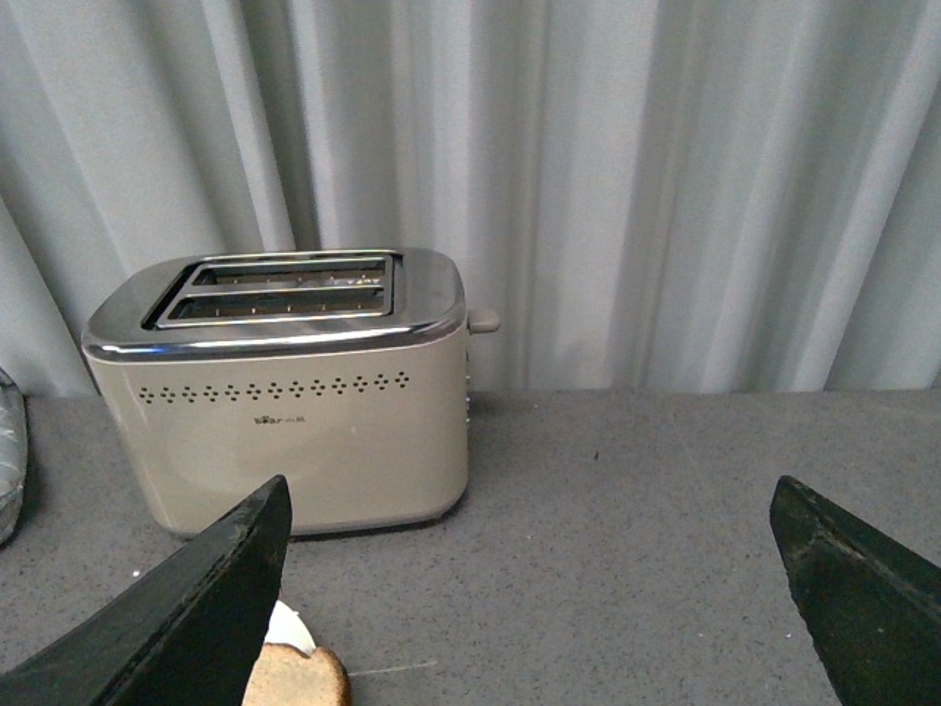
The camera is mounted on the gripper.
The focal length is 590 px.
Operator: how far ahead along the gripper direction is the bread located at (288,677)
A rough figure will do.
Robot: 5 inches.
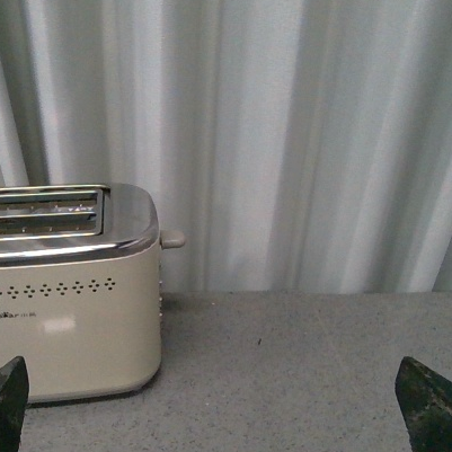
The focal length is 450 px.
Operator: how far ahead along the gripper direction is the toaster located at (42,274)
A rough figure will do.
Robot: 9 inches.
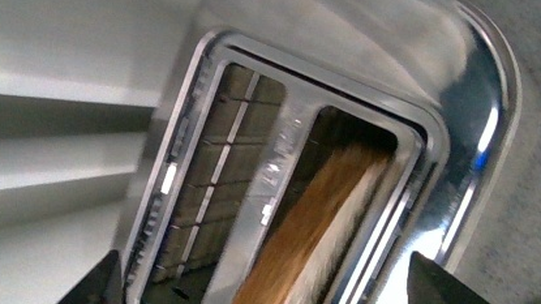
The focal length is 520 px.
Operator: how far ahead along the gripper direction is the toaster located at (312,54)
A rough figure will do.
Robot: 6 inches.
